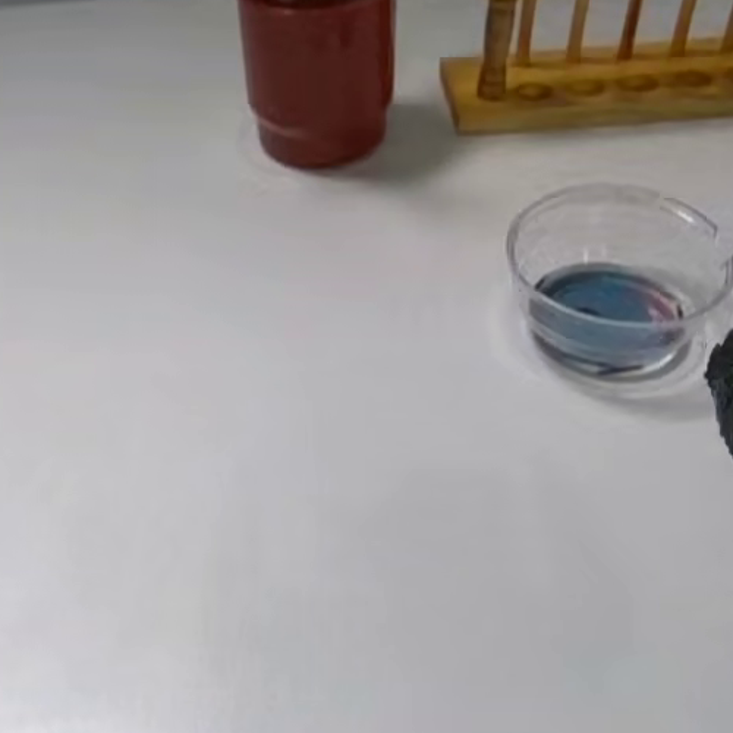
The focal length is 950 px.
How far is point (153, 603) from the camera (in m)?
0.326
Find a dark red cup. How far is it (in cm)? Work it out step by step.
Pixel: (320, 35)
Edge pixels: (246, 65), (393, 49)
Apparent size = √((393 - 246)² + (65 - 49)²) = 148 px
Actual size ≈ 7.4 cm
Distance from the camera = focal length · actual size / apparent size = 950 · 7.4 / 148 = 47.5 cm
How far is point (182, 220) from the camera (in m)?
0.476
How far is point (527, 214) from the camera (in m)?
0.428
